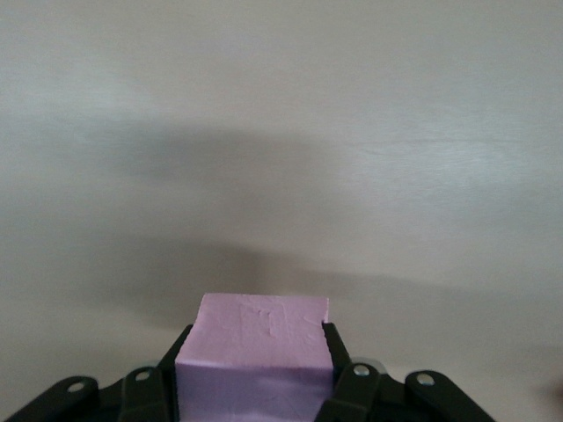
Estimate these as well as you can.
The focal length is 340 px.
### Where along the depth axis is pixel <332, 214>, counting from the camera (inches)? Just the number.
9.3

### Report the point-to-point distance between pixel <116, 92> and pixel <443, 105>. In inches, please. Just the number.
8.6

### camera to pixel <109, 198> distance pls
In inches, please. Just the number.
9.7

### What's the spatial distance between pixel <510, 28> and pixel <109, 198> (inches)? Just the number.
11.4

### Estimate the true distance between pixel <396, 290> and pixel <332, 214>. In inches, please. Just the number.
2.9

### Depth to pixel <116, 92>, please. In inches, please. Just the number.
9.1

